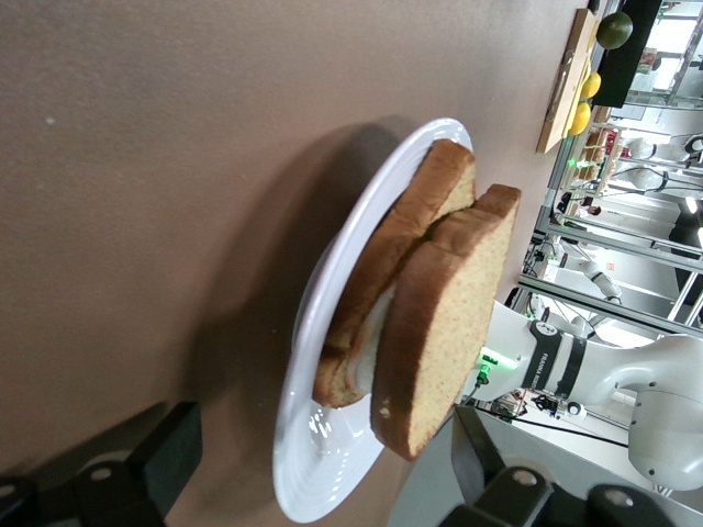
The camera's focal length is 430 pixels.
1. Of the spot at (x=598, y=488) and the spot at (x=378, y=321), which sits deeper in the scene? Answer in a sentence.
Of the spot at (x=598, y=488) and the spot at (x=378, y=321), the more remote from the camera is the spot at (x=378, y=321).
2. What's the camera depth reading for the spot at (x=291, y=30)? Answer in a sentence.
The distance between the lens and the spot at (x=291, y=30) is 140 mm.
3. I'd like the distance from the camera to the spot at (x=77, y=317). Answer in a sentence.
The spot at (x=77, y=317) is at a depth of 106 mm.
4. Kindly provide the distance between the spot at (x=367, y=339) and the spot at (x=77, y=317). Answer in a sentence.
The segment joining the spot at (x=367, y=339) and the spot at (x=77, y=317) has a length of 117 mm.
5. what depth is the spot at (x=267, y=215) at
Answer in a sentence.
Seen from the camera, the spot at (x=267, y=215) lies at a depth of 160 mm.
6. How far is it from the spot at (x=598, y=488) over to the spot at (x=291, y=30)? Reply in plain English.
Straight-line distance, the spot at (x=598, y=488) to the spot at (x=291, y=30): 159 mm.
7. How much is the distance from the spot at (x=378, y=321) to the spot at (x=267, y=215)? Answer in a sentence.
Between the spot at (x=378, y=321) and the spot at (x=267, y=215), the distance is 70 mm.
